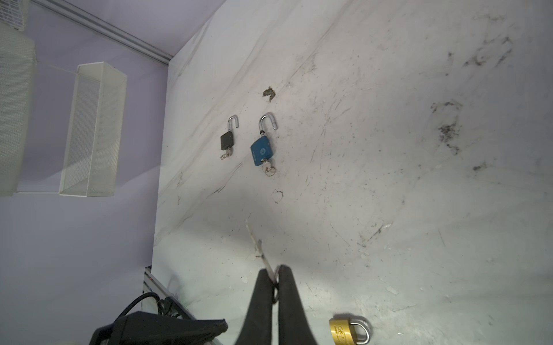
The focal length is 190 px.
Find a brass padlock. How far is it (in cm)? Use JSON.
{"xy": [340, 325], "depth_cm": 21.6}
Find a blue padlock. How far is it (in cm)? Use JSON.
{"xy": [262, 152], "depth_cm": 32.2}
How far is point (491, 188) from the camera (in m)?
0.16
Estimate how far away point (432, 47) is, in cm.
19.3
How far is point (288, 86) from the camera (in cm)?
31.6
